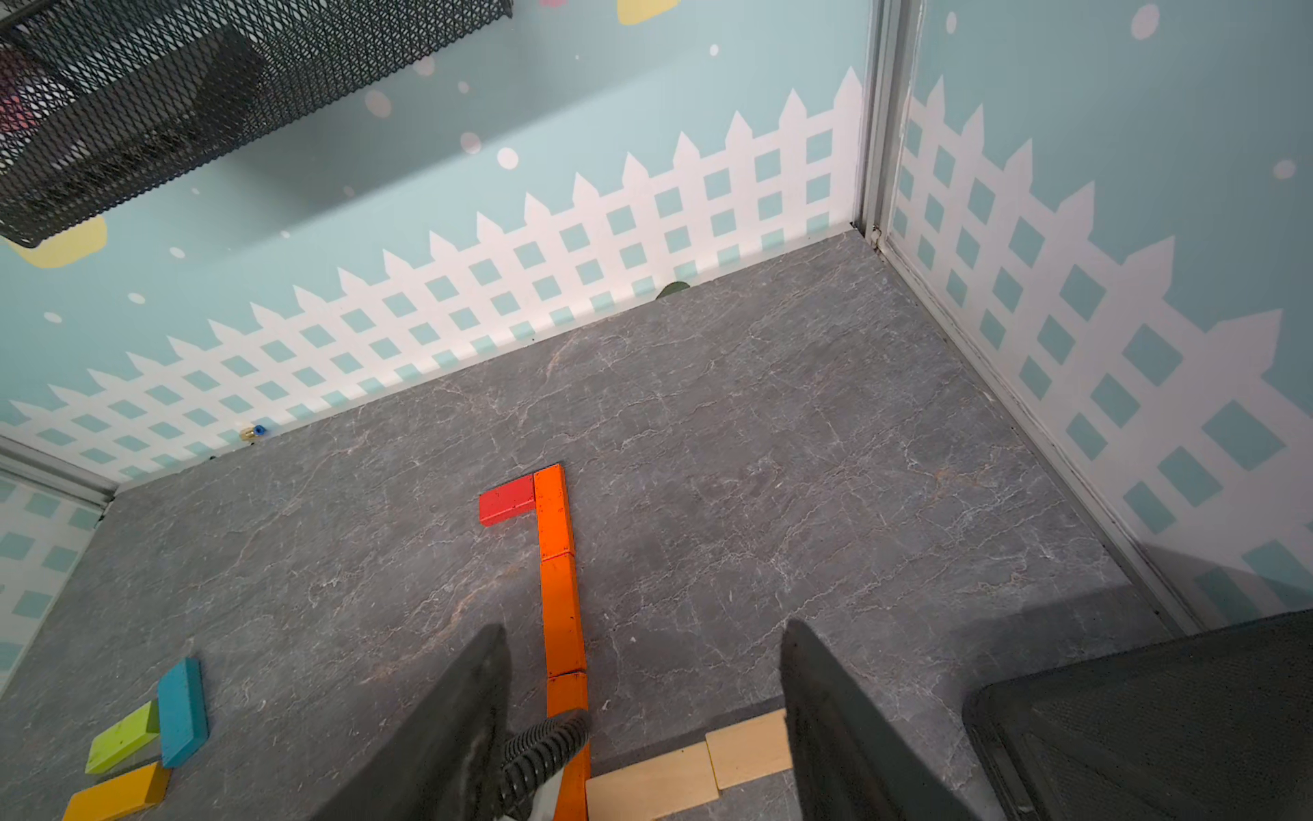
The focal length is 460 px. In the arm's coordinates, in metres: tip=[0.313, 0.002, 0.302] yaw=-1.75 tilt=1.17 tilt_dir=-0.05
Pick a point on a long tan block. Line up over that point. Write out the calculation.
Long tan block: at (749, 748)
Spot straight below the gripper: (762, 762)
Offset right in the image ≈ -0.006 m
Offset up in the image ≈ 0.006 m
Image right, in the arm's axes = (cos(yaw), sin(yaw)) = (cos(-1.75), sin(-1.75)) = (-0.178, -0.984)
Image up, in the arm's axes = (-sin(yaw), cos(yaw)) = (0.984, -0.178)
Move = offset right * image right + offset up * image up = -0.006 * (-0.178, -0.984) + 0.006 * (0.984, -0.178) = (0.007, 0.005) m
Target = tip + move = (0.313, 0.002) + (0.007, 0.005) = (0.320, 0.007) m
Distance to move = sqrt(0.007^2 + 0.005^2) = 0.009 m
Lined up before the move (within 0.02 m)? 0.009 < 0.02, so yes
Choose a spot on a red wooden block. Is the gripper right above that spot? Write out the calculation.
Red wooden block: at (508, 500)
Spot straight below the gripper: (762, 762)
Offset right in the image ≈ -0.228 m
Offset up in the image ≈ 0.203 m
Image right, in the arm's axes = (cos(yaw), sin(yaw)) = (cos(-1.75), sin(-1.75)) = (-0.178, -0.984)
Image up, in the arm's axes = (-sin(yaw), cos(yaw)) = (0.984, -0.178)
Move = offset right * image right + offset up * image up = -0.228 * (-0.178, -0.984) + 0.203 * (0.984, -0.178) = (0.240, 0.188) m
Target = tip + move = (0.313, 0.002) + (0.240, 0.188) = (0.553, 0.190) m
Distance to move = sqrt(0.240^2 + 0.188^2) = 0.305 m
Lined up (within 0.02 m)? 0.305 >= 0.02, so no
